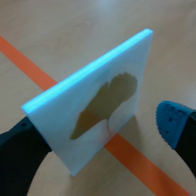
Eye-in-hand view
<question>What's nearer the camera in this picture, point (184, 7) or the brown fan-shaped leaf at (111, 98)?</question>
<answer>I'd say the brown fan-shaped leaf at (111, 98).</answer>
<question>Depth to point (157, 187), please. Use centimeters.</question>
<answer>I'd estimate 13.2 centimeters.</answer>
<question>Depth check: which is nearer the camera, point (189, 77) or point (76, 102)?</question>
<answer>I'd say point (76, 102).</answer>
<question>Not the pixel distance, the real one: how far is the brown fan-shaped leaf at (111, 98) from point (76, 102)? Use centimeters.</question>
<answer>Roughly 3.4 centimeters in a straight line.</answer>
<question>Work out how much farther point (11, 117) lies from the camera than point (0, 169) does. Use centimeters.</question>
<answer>Roughly 11.2 centimeters farther from the camera.</answer>
